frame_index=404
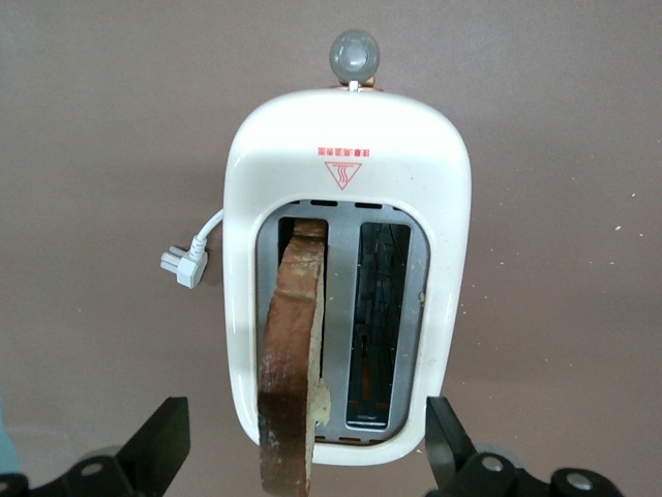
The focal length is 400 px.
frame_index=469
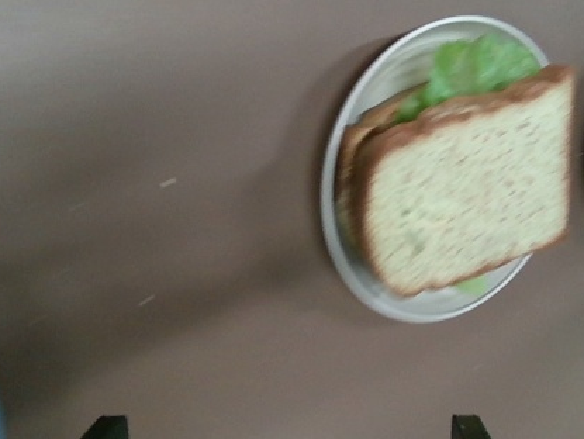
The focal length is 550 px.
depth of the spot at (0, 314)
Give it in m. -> Looks like 0.281 m.
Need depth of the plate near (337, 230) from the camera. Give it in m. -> The depth is 0.337 m.
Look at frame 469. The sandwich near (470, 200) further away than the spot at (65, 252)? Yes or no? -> Yes.
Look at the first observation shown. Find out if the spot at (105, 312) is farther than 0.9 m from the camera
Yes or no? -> No.
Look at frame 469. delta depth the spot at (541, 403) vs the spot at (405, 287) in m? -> My estimate is 0.166 m.
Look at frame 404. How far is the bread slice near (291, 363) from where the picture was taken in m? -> It's 0.147 m away.
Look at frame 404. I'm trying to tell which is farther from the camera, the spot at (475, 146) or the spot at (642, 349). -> It would be the spot at (642, 349).
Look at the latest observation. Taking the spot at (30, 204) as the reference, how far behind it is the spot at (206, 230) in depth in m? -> I'd say 0.043 m.
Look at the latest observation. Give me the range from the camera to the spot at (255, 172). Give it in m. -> The camera is 0.322 m from the spot at (255, 172).
